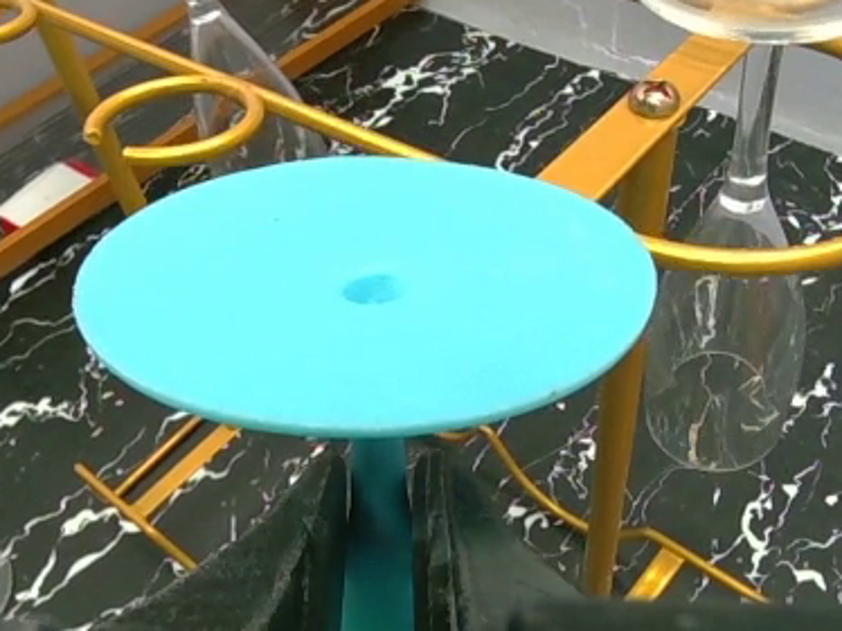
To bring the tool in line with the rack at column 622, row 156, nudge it right.
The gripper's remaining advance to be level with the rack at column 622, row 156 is 2 in.
